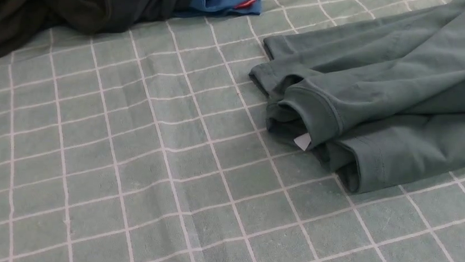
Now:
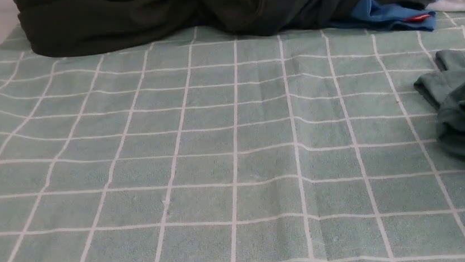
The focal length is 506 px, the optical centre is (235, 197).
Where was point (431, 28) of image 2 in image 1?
[257, 12]
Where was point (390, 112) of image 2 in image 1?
[233, 104]
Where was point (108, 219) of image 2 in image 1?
[21, 246]
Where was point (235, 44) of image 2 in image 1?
[92, 47]
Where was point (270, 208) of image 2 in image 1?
[152, 212]
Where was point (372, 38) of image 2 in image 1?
[211, 28]
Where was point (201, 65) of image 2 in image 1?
[65, 74]
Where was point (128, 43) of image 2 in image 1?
out of view
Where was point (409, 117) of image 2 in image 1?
[248, 108]
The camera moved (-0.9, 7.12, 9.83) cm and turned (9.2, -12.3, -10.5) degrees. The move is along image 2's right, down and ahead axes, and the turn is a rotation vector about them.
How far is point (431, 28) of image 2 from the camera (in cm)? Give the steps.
Same point in image 1: (257, 12)
Lens distortion: small
With the camera's turn undone = (257, 12) rotated by (-9.2, 12.3, 10.5) degrees = (391, 111)
Shift in y = 111 − 28 = 83 px
Pixels from centre = 111 − 197 = -86 px
Depth = (focal length × move down − pixels from centre × move ahead) / shift = (506 × 7.12 − (-86) × 9.83) / 83 = (3602.72 − (-845.38)) / 83 = 4448.1 / 83 = 53.6 cm
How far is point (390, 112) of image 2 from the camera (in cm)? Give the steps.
Same point in image 1: (233, 104)
Lens distortion: small
With the camera's turn undone = (233, 104) rotated by (-9.2, 12.3, 10.5) degrees = (352, 196)
Shift in y = 196 − 112 = 84 px
Pixels from centre = 196 − 197 = -1 px
Depth = (focal length × move down − pixels from centre × move ahead) / shift = (506 × 7.12 − (-1) × 9.83) / 84 = (3602.72 − (-9.83)) / 84 = 3612.55 / 84 = 43.0 cm
